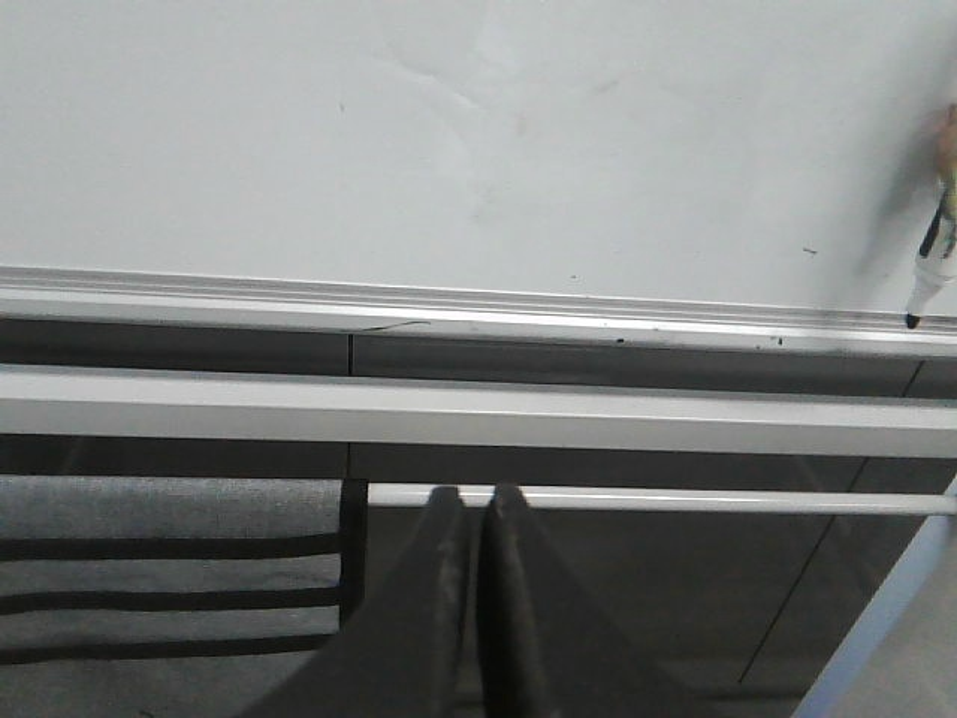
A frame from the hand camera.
In the direction the gripper is pointing, how far off is the whiteboard at 449,148 in mm? Digits only.
145
Sideways distance, fingertips to the whiteboard at 449,148 in mm?
left: 7
wrist camera: gripper needs up or down to point at the whiteboard at 449,148?
up
